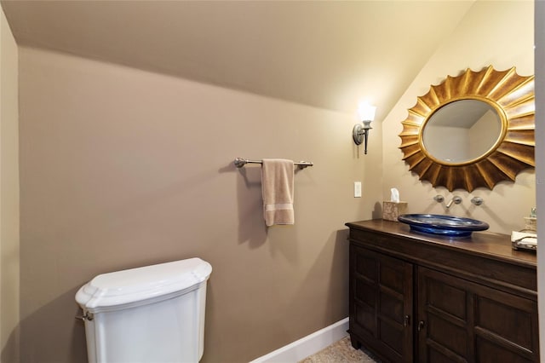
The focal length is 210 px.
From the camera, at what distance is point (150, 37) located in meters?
1.00

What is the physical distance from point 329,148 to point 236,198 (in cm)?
84

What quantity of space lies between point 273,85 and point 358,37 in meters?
0.61

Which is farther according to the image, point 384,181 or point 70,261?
point 384,181

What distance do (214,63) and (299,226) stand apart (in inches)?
46.2

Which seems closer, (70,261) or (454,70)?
(70,261)

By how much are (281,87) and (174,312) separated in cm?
137

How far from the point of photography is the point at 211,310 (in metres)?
1.22

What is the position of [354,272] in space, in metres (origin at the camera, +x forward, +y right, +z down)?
(1.58, 0.63, 0.69)

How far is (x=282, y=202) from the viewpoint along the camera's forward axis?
131 centimetres

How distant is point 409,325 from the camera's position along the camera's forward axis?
120 cm

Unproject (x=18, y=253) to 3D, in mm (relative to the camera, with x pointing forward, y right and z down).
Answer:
(861, -1055, 299)

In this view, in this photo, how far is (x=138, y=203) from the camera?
1048 millimetres

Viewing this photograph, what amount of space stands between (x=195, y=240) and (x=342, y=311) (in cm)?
136

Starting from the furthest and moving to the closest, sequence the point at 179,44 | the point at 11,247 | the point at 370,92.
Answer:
the point at 370,92 → the point at 179,44 → the point at 11,247

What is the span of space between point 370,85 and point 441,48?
1.80ft

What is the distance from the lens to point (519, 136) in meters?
1.18

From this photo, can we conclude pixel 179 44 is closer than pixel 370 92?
Yes

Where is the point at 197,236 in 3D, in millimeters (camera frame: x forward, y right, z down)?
(1187, -426, 314)

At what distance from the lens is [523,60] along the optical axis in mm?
1180

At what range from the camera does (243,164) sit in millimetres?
1286

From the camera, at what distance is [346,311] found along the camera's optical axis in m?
1.73

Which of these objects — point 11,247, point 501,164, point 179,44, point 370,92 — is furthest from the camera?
point 370,92
